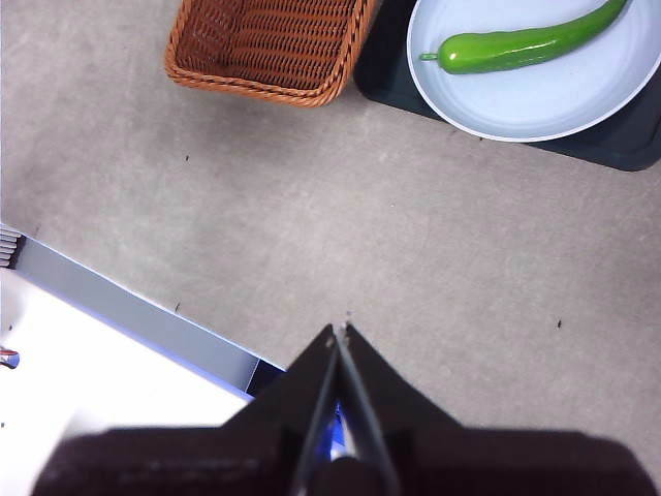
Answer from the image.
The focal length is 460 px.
The range from the camera to the surface at 618,164 is 36.1 centimeters.
The z-distance from the camera to the surface at 558,298 is 36.0 centimeters.
The camera is separated from the surface at 431,446 by 5.5 centimeters.
The surface at 610,25 lies at roughly 37.5 centimeters from the camera.
Comparing the surface at 353,436 with the surface at 602,136, the nearer to the camera is the surface at 353,436.
The surface at 391,321 sits 39.5 centimeters from the camera.
In the real scene, the surface at 618,164 and the surface at 431,446 are separated by 37.7 centimeters, point to point.
